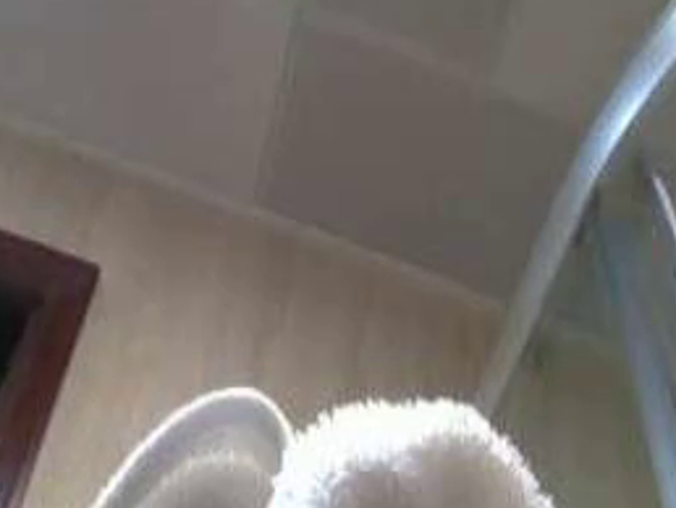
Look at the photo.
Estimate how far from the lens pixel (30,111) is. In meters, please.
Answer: That's 1.39 m.
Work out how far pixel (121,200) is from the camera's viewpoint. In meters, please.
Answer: Pixel (121,200) sits about 1.39 m away.
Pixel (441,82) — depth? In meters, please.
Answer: Its depth is about 1.33 m.
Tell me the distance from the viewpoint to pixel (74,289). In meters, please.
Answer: Around 1.19 m.
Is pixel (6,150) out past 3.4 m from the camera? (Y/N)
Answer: N
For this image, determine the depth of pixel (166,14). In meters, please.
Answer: About 1.30 m.
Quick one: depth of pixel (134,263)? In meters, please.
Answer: Roughly 1.31 m.
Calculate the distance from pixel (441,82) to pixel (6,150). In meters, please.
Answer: Close to 0.71 m.
